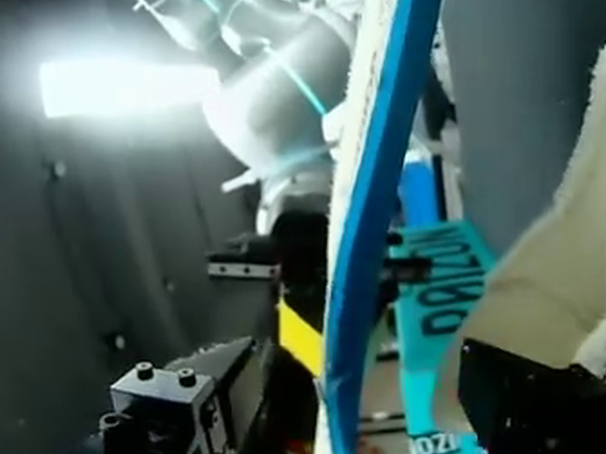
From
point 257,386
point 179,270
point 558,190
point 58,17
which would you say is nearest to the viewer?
point 257,386

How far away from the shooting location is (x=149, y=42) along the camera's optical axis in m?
3.048

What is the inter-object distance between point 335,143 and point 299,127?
0.157 ft

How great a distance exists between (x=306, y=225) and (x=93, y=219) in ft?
9.862

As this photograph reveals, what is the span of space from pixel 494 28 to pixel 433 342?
35.7 centimetres

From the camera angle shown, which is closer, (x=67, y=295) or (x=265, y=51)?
(x=265, y=51)

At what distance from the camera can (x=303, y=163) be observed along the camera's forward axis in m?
0.378

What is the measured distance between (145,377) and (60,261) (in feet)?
9.521

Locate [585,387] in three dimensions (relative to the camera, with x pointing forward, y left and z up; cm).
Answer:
(5.8, -5.7, -3.5)

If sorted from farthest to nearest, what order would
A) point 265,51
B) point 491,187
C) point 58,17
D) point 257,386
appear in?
point 58,17
point 491,187
point 265,51
point 257,386

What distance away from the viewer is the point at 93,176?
8.934 ft

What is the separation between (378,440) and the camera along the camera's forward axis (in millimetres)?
2276

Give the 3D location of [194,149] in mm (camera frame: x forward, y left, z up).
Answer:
(4045, 1210, 837)

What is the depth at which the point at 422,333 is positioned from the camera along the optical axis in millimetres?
407

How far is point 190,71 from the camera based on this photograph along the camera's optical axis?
2850mm

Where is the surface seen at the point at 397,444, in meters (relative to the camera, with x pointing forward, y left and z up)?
(2.236, -0.584, -1.479)

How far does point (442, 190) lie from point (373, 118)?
54.61 inches

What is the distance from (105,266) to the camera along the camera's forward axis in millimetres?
2823

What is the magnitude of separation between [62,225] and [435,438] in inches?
111.32

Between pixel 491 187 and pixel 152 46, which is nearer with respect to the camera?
pixel 491 187

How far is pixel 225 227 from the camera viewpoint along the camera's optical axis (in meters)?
4.595

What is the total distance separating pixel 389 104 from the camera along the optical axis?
71 millimetres

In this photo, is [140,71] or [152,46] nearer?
[140,71]
